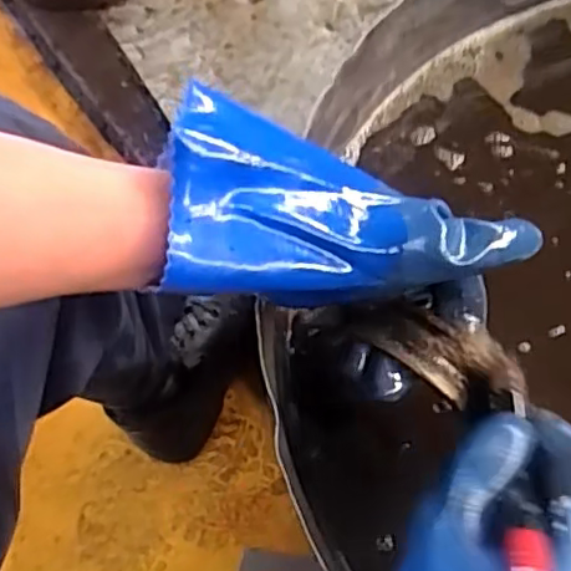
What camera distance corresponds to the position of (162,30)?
97.9 centimetres

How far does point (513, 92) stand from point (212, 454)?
48.8cm

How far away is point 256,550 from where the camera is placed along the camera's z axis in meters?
0.752

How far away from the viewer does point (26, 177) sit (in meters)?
0.343

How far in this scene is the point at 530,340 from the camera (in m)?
0.467

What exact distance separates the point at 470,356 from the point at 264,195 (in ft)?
0.470

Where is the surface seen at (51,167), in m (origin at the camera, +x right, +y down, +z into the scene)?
(-0.101, -0.051, 0.351)

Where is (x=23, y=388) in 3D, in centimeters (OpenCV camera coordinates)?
(-14.3, 5.9, 42.9)

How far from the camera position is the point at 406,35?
521mm

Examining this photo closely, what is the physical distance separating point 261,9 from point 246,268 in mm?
718

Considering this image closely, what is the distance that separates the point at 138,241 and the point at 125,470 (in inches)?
20.73

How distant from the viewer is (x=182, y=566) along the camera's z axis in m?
0.766

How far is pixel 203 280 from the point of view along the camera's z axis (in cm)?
35.5

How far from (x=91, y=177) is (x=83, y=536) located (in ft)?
1.831

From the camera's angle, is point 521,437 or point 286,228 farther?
point 286,228

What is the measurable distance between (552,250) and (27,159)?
0.329 meters

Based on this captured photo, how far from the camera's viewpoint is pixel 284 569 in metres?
0.738

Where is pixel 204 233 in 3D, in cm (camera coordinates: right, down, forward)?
(-3.6, -2.3, 34.9)

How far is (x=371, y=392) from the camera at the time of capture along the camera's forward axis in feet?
1.325
